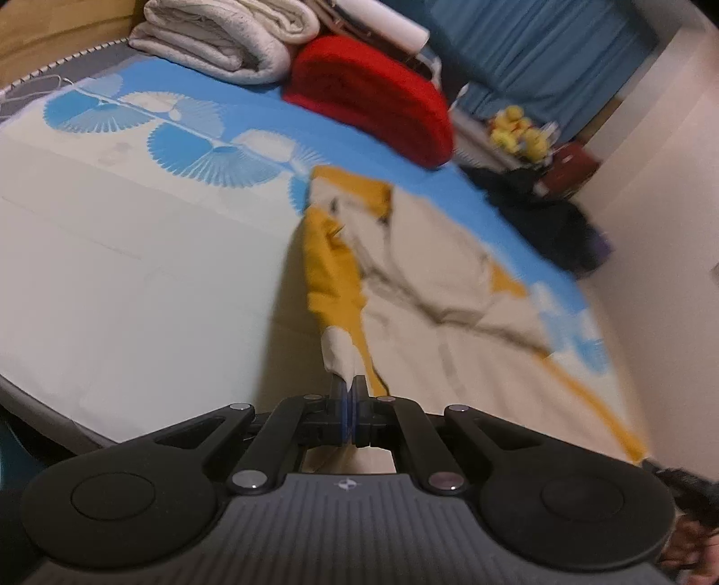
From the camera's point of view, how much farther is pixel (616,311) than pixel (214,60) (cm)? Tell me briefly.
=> Roughly 58.3 centimetres.
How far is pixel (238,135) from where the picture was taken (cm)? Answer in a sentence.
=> It's 62.9 centimetres away.
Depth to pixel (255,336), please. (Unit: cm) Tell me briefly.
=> Maybe 38.3 centimetres.
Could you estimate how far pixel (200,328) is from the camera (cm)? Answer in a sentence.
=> That's 34.8 centimetres.
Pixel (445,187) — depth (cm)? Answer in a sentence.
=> The depth is 103.9 centimetres.
